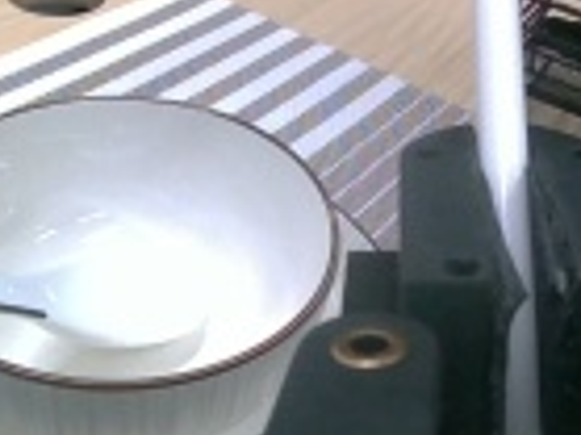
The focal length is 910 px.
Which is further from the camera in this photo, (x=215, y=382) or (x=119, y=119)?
(x=119, y=119)

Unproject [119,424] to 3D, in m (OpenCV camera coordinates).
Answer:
(-0.038, 0.047, 0.217)

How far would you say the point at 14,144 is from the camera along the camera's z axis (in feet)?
0.913

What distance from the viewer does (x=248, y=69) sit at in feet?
1.505

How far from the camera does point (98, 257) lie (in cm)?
28.5

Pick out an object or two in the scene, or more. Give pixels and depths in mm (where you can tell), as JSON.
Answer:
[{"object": "slim white plastic chopstick", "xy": [491, 2]}, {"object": "small white ceramic bowl", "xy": [110, 232], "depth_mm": 292}]

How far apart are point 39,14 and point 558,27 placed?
0.893 feet

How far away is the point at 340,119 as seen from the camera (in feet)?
1.422

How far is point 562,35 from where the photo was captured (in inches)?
18.60

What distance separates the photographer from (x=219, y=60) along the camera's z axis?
0.459 meters

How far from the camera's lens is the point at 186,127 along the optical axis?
294 mm

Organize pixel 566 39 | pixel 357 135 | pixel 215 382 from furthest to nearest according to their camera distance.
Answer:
pixel 566 39 > pixel 357 135 > pixel 215 382

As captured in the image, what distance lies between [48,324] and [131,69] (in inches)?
8.71

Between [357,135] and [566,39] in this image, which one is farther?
[566,39]

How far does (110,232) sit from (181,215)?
0.022m

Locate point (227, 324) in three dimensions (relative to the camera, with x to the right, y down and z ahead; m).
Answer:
(-0.018, 0.031, 0.278)

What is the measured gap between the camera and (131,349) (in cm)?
26.7

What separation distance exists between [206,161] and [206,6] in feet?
0.768
